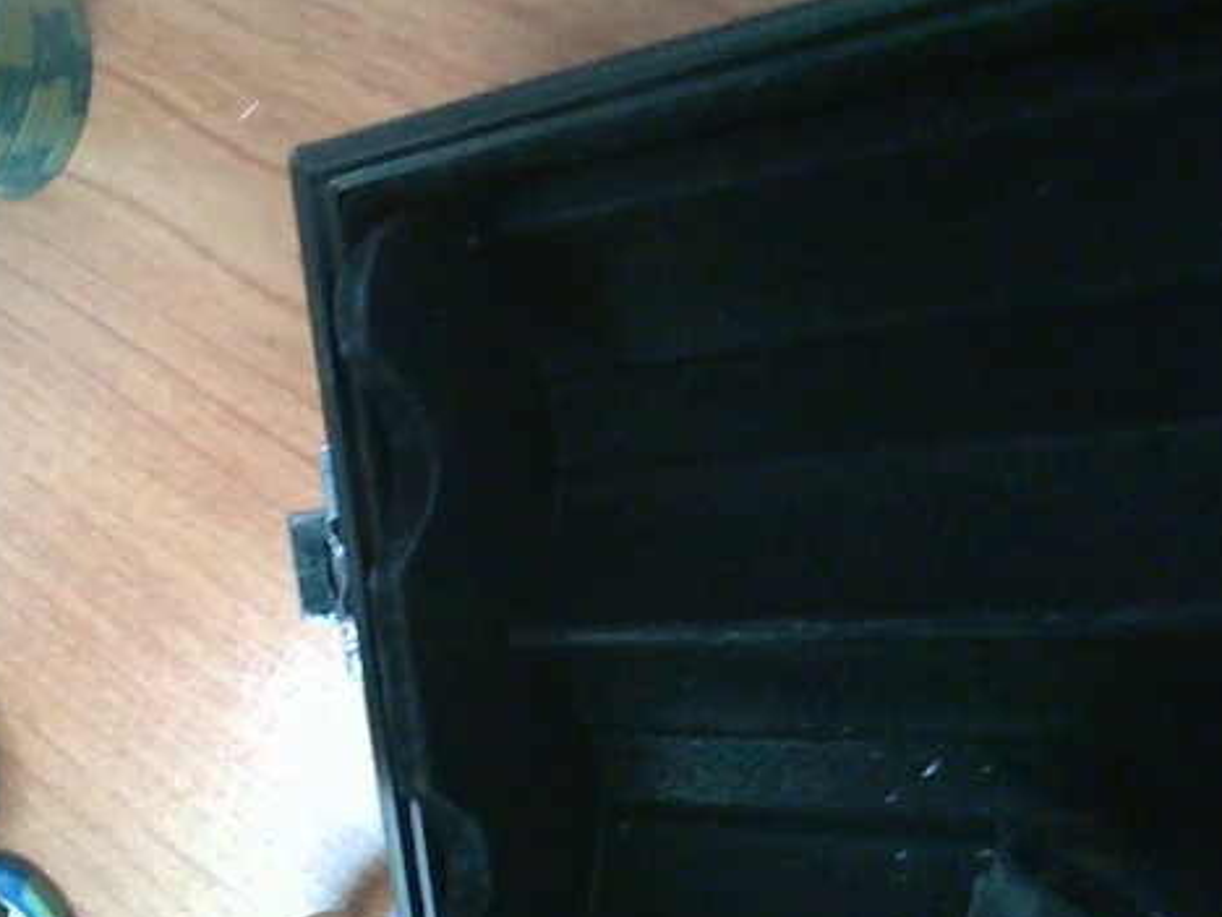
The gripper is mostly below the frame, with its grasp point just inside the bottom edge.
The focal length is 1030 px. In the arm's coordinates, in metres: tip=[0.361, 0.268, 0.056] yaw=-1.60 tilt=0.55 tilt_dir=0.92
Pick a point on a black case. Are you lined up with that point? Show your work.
Black case: pixel (813, 377)
Going straight down, the gripper lands at: (537, 841)
Gap right in the picture ≈ 0.023 m
Gap up in the picture ≈ 0.049 m
Picture right, in the arm's axes = (cos(yaw), sin(yaw)) = (cos(-1.60), sin(-1.60)) = (-0.029, -1.000)
Picture up, in the arm's axes = (-sin(yaw), cos(yaw)) = (1.000, -0.029)
Move = gap right × picture right + gap up × picture up = 0.023 × (-0.029, -1.000) + 0.049 × (1.000, -0.029) = (0.048, -0.024) m
Target = tip + move = (0.361, 0.268) + (0.048, -0.024) = (0.409, 0.244) m
Length of the move = √(0.048² + (-0.024)²) = 0.054 m
Lined up (within 0.02 m)? 0.054 ≥ 0.02, so no
